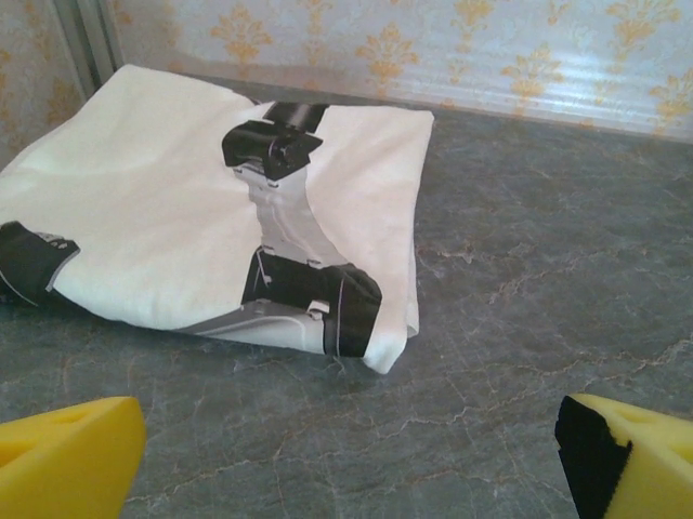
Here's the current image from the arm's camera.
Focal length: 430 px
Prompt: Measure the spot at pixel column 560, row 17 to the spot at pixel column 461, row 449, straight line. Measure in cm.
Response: ~38.2 centimeters

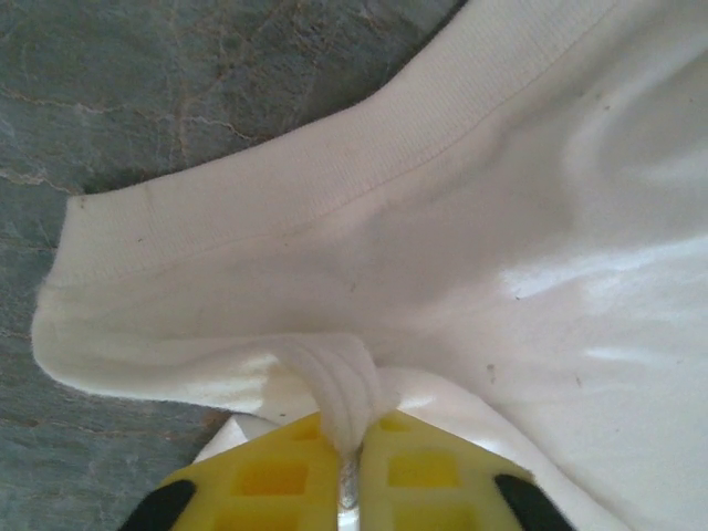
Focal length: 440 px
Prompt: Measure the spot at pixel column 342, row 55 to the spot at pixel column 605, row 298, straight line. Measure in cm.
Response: ~11.2 centimeters

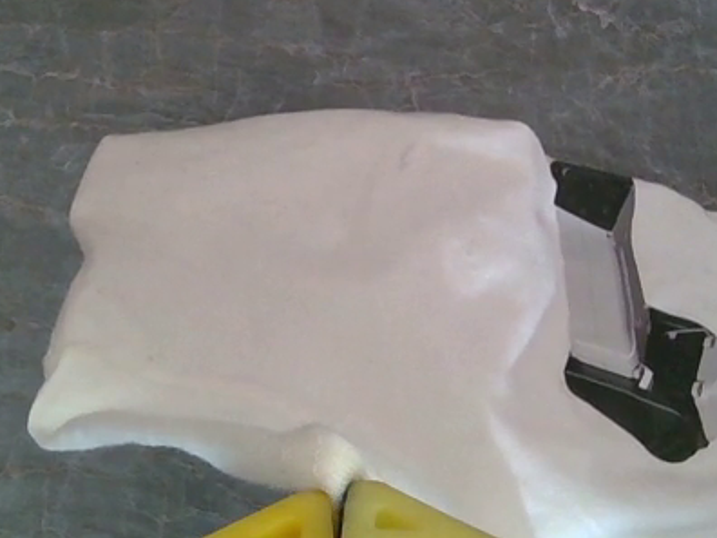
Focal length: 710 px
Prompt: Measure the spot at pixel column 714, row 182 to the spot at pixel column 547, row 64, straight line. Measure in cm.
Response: ~10.3 centimeters

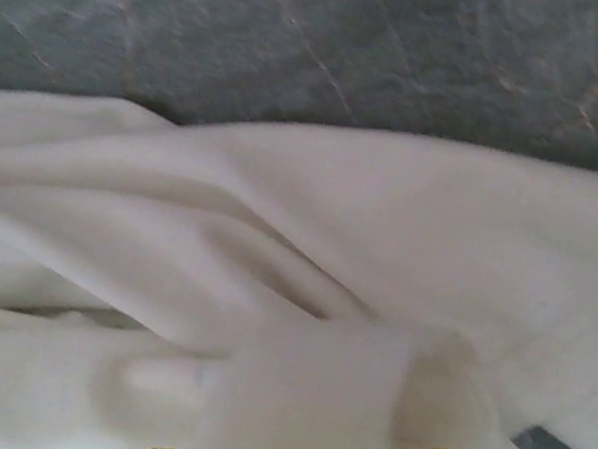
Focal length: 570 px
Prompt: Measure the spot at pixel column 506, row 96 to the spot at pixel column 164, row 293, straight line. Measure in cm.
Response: ~9.2 centimeters

